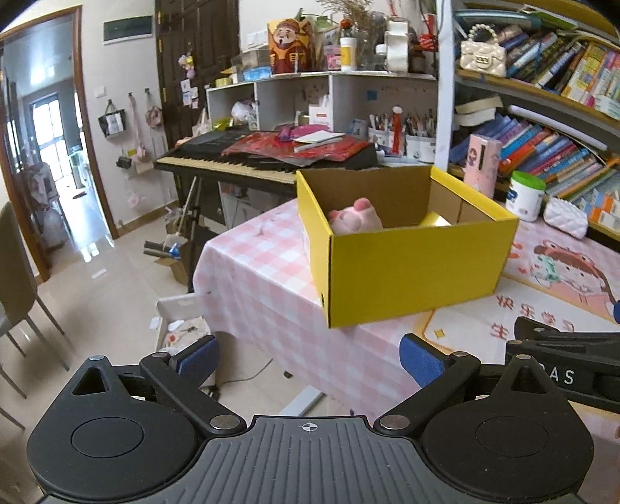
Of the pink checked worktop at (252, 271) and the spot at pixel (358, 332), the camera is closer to the spot at pixel (358, 332).
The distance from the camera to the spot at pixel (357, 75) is 811mm.
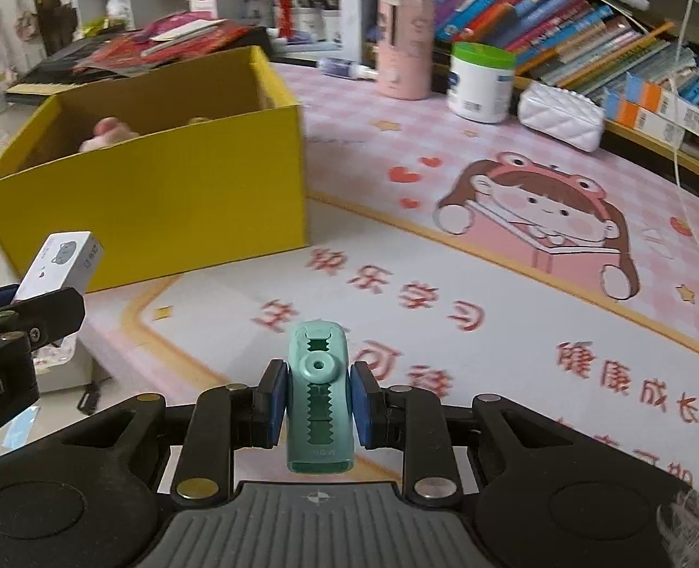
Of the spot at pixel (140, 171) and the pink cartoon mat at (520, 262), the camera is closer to the spot at pixel (140, 171).
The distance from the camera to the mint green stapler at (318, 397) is 130mm.
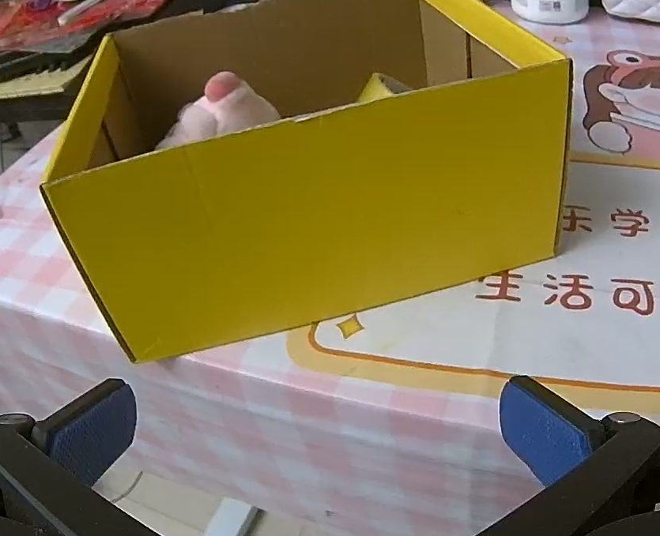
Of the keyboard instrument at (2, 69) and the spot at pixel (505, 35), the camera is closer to the spot at pixel (505, 35).
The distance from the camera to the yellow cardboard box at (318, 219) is 264mm.
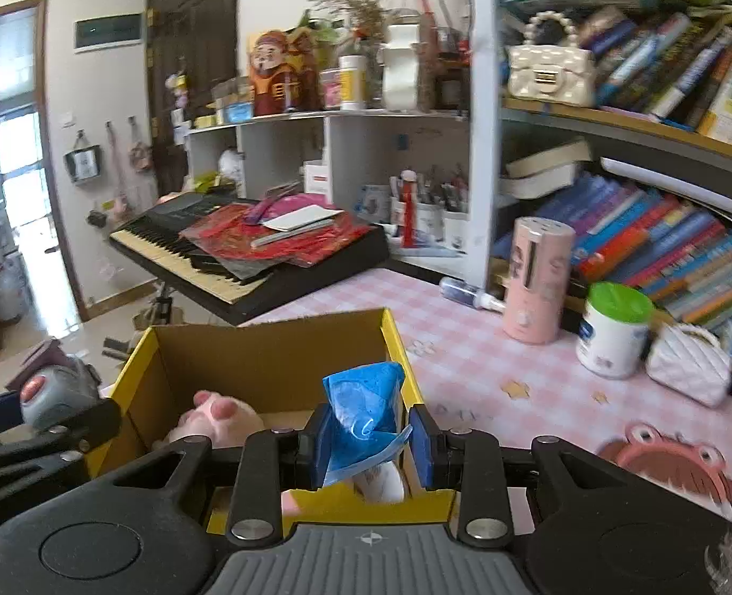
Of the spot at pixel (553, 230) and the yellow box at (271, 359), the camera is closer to the yellow box at (271, 359).
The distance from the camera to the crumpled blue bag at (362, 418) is 131mm.
